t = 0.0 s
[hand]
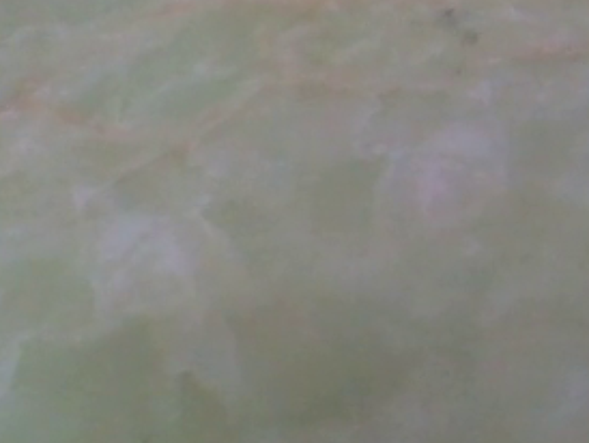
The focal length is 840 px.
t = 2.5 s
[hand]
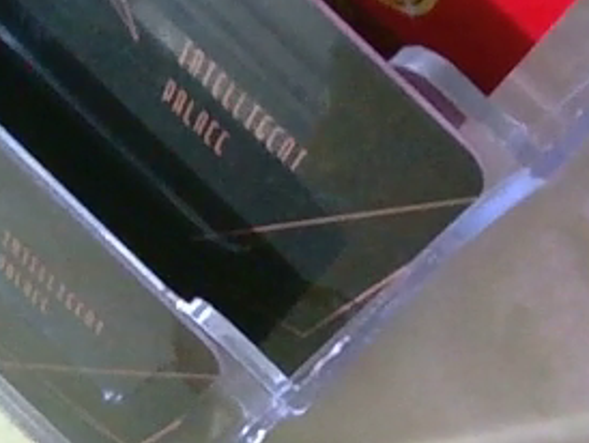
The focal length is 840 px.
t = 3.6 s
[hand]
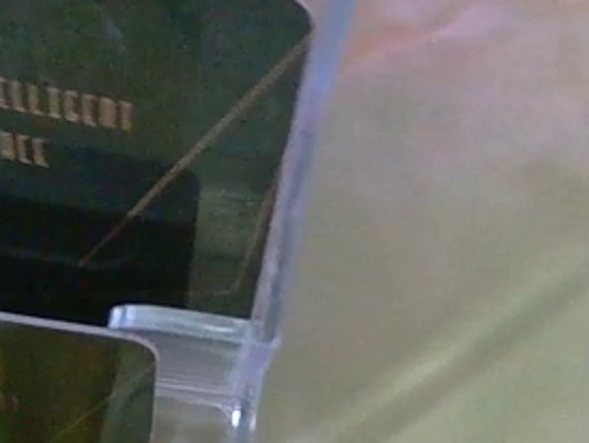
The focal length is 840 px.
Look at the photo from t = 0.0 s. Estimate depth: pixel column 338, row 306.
19.0 centimeters
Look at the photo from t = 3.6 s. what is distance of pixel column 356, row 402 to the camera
12.6 centimeters
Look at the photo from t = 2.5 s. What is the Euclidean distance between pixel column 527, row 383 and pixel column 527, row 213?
2.7 centimeters
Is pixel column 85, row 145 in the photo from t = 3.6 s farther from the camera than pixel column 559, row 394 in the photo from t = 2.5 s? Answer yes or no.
no
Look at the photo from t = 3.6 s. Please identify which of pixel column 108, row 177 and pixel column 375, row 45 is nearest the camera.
pixel column 108, row 177
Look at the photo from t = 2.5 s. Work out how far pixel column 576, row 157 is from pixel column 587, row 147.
0.3 centimeters
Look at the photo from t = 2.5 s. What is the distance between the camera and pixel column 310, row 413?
13.0 centimeters
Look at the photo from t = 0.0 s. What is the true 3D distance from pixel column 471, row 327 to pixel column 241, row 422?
5.2 centimeters
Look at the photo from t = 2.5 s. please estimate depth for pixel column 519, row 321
13.1 centimeters
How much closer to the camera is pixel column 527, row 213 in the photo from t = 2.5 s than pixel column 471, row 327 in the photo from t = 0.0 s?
4.8 centimeters
